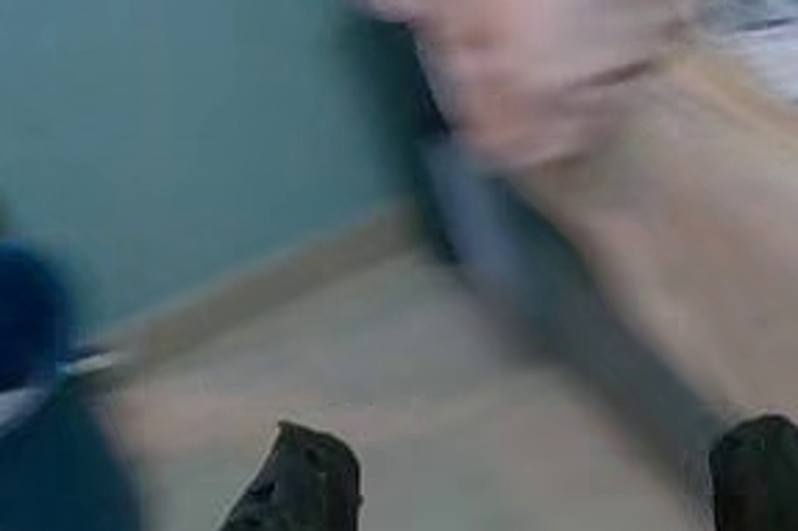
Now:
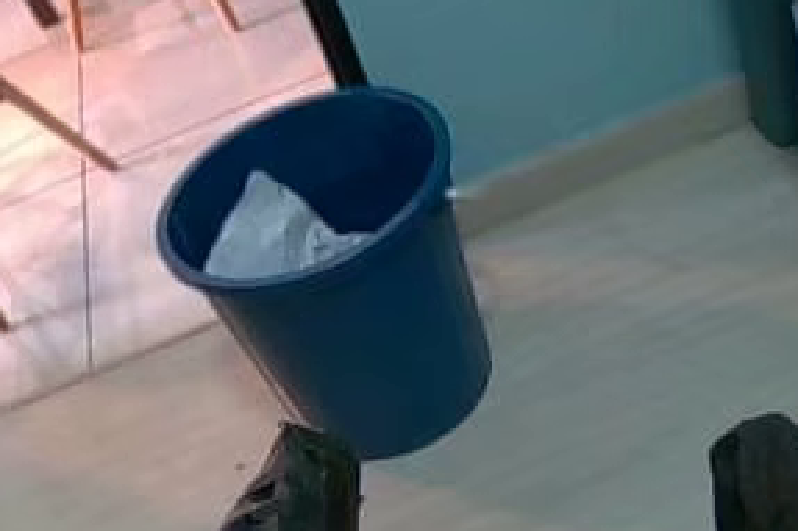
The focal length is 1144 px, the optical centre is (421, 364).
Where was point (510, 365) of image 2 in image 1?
[173, 518]
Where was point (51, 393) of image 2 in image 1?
out of view
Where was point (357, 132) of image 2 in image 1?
out of view
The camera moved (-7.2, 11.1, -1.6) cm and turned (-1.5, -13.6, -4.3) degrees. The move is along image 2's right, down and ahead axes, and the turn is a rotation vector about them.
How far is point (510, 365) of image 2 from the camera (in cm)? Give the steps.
Match in image 1: (173, 518)
Lens distortion: small
Corrected for the turn = (173, 518) rotated by (1.5, 13.6, 4.3) degrees = (439, 476)
Parallax in y = 476 - 365 = 111 px
Pixels from centre = 476 - 364 = 112 px
Depth = (focal length * move down - pixels from centre * move ahead) / parallax = (1144 * 11.1 - 112 * (-1.6)) / 111 = (12698.4 - (-179.2)) / 111 = 12877.6 / 111 = 116.0 cm
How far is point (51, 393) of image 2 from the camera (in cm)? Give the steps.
Match in image 1: out of view, so can't triangulate
Depth ≈ 133.8 cm
